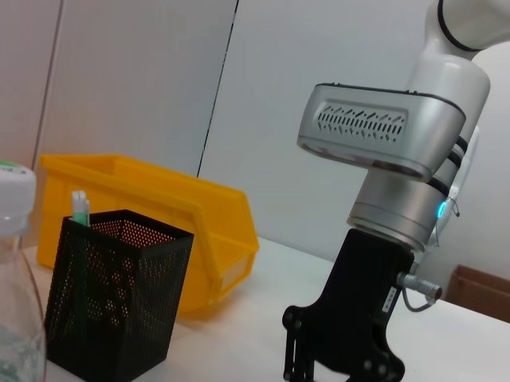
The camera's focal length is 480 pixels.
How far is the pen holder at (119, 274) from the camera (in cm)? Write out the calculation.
Actual span ≈ 9.6 cm
Edge pixels: (51, 283), (176, 311)
Apparent span = √((176 - 51)² + (311 - 283)²) = 128 px
Depth = focal length × actual span / apparent span = 480 × 9.6 / 128 = 36.0 cm
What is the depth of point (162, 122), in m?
0.789
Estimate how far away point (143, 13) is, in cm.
66.6
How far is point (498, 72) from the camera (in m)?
2.563
